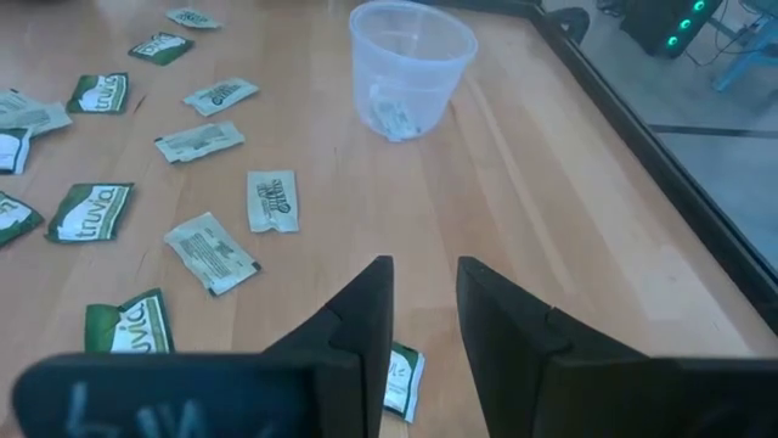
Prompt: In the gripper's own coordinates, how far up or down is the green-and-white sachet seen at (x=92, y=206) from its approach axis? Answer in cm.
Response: 2.7 down

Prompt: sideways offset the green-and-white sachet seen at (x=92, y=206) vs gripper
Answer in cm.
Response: 20.4 to the left

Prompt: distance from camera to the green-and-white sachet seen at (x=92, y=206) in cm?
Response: 25.7

